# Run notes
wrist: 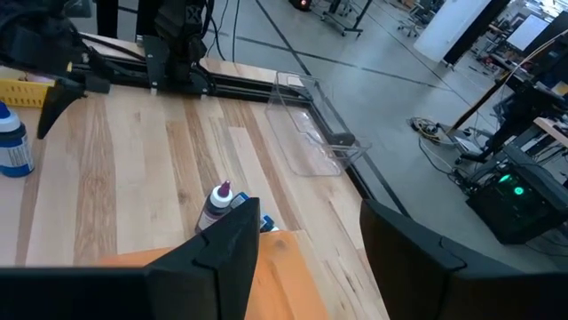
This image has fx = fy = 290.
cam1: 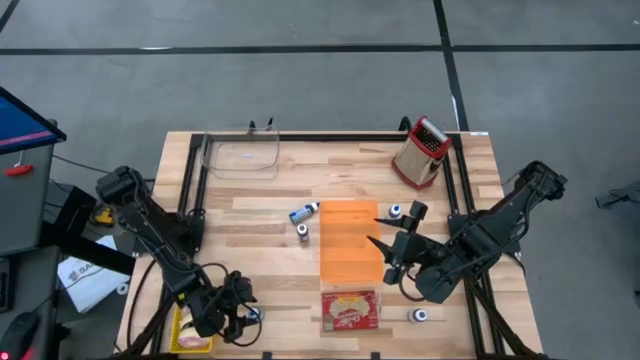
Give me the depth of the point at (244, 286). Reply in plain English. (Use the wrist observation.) From the lens, the point at (244, 286) is about 0.084 metres away.
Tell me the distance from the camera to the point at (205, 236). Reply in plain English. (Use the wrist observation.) Along the camera's viewing axis, the point at (205, 236) is 0.074 metres out.
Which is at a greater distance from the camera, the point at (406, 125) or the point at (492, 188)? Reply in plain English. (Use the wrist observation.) Of the point at (406, 125) and the point at (492, 188), the more remote from the camera is the point at (406, 125).
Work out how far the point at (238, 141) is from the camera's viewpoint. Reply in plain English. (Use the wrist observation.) The estimated depth of the point at (238, 141) from the camera is 0.622 metres.
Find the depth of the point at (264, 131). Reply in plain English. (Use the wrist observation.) The point at (264, 131) lies at roughly 0.687 metres from the camera.
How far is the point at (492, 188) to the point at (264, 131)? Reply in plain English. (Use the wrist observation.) The point at (492, 188) and the point at (264, 131) are 2.687 metres apart.
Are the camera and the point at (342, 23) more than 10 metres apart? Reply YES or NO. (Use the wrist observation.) NO
